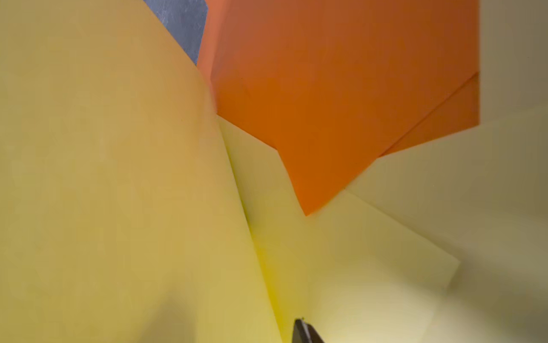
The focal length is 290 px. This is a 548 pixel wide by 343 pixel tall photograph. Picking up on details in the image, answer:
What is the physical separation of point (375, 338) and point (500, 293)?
0.05 meters

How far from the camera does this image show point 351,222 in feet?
0.44

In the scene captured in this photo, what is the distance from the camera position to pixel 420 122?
10.9 centimetres

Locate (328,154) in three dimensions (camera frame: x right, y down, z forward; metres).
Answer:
(0.024, -0.007, 0.142)

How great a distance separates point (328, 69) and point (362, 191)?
0.05 metres

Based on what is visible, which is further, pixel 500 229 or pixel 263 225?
pixel 263 225

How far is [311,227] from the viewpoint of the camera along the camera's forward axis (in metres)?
0.15

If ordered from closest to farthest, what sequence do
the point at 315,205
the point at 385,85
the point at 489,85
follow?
the point at 489,85 → the point at 385,85 → the point at 315,205

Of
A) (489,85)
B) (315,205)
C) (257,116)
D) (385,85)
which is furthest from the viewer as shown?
(257,116)

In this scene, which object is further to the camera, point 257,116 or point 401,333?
point 257,116

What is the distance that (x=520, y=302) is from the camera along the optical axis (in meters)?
0.09

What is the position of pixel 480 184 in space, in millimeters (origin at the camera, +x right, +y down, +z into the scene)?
(59, 4, 98)

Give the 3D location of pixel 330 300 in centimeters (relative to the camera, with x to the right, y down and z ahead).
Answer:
(2.7, 6.0, 14.7)

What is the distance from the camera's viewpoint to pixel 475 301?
10.0 centimetres

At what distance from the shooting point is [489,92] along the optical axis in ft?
0.31

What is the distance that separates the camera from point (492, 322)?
9.7 cm

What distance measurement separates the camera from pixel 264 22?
0.17 m

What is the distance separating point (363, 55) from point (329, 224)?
7.0 cm

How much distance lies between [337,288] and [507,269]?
67 mm

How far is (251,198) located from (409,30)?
0.404ft

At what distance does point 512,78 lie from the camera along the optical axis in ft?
0.30

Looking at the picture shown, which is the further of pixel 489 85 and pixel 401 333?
pixel 401 333

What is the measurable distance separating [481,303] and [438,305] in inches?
0.50
